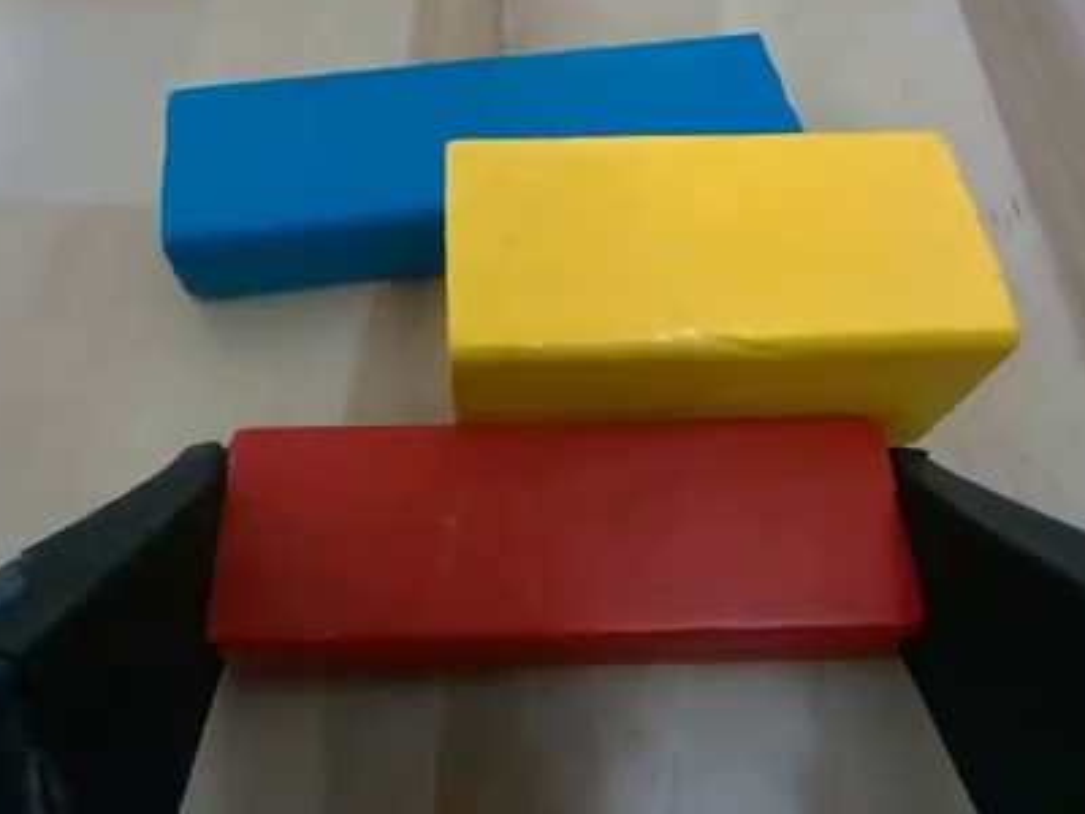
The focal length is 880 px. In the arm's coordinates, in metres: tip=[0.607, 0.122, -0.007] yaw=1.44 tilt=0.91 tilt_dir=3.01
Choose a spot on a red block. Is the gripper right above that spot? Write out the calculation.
Red block: at (551, 541)
Going straight down, the gripper lands at: (566, 489)
Offset right in the picture: about -0.004 m
Offset up in the picture: about -0.012 m
Picture right, in the arm's axes = (cos(yaw), sin(yaw)) = (cos(1.44), sin(1.44)) = (0.130, 0.991)
Picture up, in the arm's axes = (-sin(yaw), cos(yaw)) = (-0.991, 0.130)
Move = offset right * picture right + offset up * picture up = -0.004 * (0.130, 0.991) + (-0.012) * (-0.991, 0.130) = (0.011, -0.006) m
New position = tip + move = (0.607, 0.122) + (0.011, -0.006) = (0.618, 0.116) m
Distance to move = sqrt(0.011^2 + (-0.006)^2) = 0.013 m
Lined up (within 0.02 m)? 0.013 < 0.02, so yes
